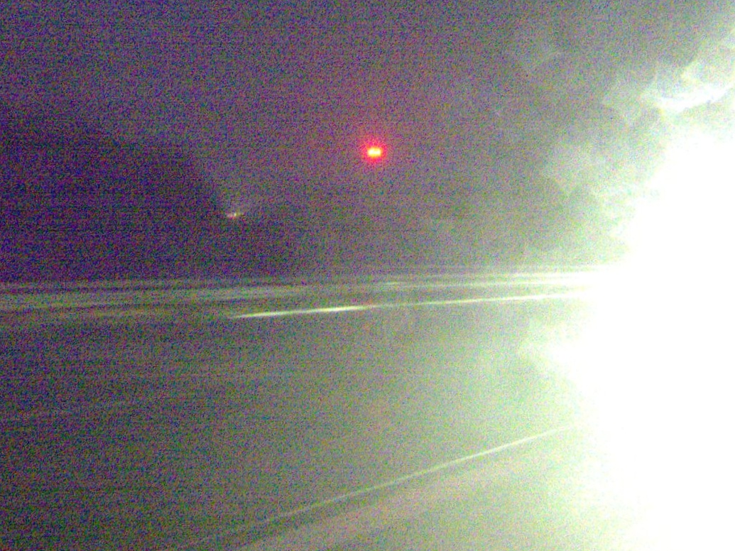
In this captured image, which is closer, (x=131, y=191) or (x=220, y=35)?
(x=220, y=35)

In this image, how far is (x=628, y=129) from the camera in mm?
2456

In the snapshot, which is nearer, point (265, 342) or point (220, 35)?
point (220, 35)

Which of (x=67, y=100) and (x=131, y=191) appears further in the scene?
(x=131, y=191)

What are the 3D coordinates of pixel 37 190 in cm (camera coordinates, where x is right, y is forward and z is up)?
(-961, 1979, 236)

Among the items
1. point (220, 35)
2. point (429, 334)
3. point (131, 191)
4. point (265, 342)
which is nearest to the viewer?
point (220, 35)

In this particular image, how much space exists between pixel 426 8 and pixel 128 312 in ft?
49.5

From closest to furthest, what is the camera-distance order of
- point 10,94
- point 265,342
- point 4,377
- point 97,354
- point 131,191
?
1. point 4,377
2. point 97,354
3. point 265,342
4. point 10,94
5. point 131,191

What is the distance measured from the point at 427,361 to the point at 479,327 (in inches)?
214

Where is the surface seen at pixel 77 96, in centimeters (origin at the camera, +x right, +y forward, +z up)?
(-861, 2014, 509)

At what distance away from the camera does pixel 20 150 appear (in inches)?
821

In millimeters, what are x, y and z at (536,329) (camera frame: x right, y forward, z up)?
(3498, 15091, -1090)

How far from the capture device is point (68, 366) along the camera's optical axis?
8879 millimetres

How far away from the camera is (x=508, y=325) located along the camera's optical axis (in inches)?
624

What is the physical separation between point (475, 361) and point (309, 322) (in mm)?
6146

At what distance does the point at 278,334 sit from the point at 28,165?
13070 millimetres

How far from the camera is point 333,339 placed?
12.6 m

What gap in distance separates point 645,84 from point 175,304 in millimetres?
15532

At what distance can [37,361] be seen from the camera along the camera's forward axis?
30.5 ft

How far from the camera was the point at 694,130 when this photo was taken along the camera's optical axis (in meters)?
2.29

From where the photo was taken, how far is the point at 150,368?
9011mm

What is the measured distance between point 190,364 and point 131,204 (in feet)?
49.7

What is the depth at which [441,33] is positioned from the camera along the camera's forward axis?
1240 mm
